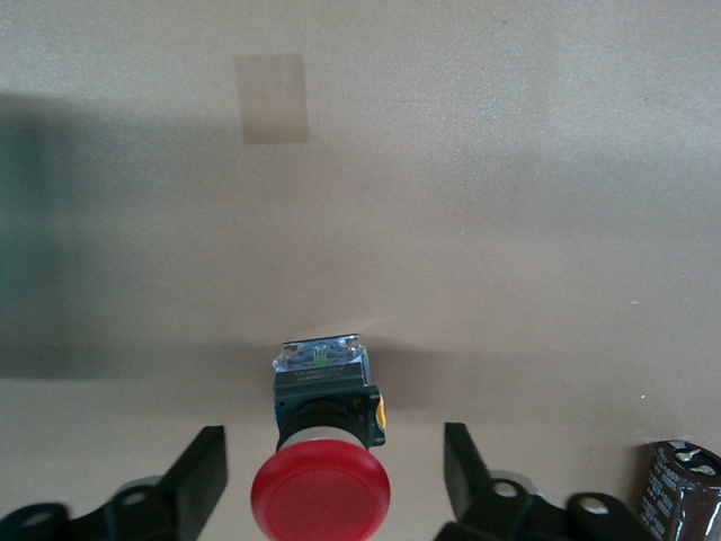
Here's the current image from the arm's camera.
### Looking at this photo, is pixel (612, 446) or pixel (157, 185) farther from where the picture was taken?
pixel (612, 446)

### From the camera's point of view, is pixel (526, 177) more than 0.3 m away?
no

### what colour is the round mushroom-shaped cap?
red

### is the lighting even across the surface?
No, there's a dark shadow on the left and softer shading across the middle.

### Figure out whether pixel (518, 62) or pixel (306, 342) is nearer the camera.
pixel (518, 62)

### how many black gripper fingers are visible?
two

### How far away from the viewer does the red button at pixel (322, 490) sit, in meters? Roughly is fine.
0.11

